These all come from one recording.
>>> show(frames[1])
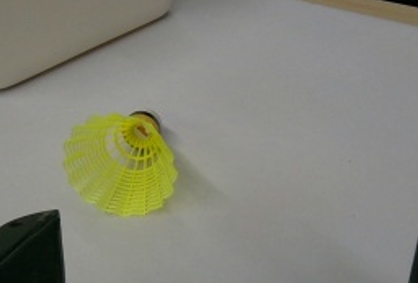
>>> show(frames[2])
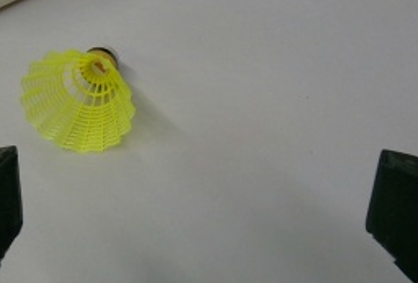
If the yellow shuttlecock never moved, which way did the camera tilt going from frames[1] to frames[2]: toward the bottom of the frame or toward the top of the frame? toward the bottom of the frame
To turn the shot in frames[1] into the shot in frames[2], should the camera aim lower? yes
